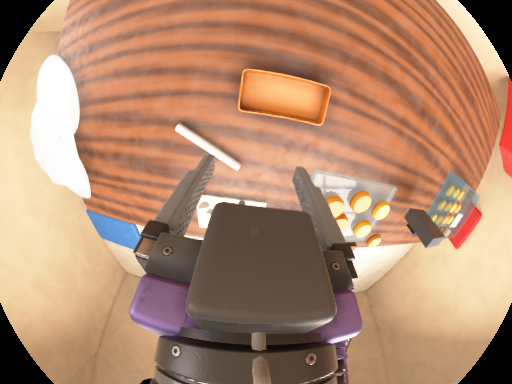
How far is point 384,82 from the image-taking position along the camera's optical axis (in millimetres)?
238

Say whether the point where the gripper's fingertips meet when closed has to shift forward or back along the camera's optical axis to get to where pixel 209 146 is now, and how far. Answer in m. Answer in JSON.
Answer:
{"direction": "forward", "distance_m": 0.158}

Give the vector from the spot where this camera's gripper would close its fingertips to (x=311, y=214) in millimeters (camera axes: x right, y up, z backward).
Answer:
(39, -40, 57)

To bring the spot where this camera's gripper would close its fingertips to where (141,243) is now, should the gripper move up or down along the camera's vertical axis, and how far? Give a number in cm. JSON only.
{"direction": "down", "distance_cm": 4.9}

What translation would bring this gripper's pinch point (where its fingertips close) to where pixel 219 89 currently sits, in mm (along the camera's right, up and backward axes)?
(-69, 171, -108)

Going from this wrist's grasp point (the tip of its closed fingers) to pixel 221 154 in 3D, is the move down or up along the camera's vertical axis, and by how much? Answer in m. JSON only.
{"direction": "up", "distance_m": 0.053}

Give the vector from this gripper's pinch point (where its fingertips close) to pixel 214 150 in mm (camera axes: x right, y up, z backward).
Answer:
(-84, 60, -163)

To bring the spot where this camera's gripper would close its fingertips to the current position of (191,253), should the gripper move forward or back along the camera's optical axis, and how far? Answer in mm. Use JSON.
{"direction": "back", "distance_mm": 110}

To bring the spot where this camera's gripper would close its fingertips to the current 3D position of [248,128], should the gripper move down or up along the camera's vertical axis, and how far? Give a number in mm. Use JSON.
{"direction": "up", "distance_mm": 103}

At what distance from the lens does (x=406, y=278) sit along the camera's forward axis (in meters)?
1.83

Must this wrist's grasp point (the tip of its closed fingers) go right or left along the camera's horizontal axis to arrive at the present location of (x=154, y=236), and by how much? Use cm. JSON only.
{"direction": "left", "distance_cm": 4.7}

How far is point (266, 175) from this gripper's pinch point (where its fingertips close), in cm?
21.6

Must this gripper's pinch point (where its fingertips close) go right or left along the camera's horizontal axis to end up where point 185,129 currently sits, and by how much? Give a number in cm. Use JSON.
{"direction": "left", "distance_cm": 14.2}

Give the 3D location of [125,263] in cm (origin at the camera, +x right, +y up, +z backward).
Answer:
(-238.3, -130.5, -222.0)

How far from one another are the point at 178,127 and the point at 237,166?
0.493 feet

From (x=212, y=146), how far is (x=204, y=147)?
0.055ft

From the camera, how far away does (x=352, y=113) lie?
0.29 meters

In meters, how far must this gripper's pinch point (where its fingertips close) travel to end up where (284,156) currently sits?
0.20

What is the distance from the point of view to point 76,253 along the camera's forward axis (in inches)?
48.45
